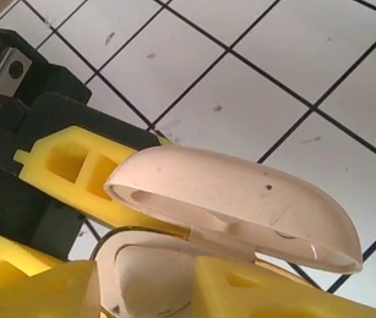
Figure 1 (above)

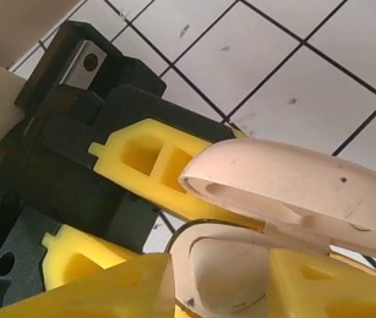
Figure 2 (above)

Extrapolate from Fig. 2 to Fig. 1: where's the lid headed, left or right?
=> left
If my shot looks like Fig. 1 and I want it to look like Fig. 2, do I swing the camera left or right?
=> left
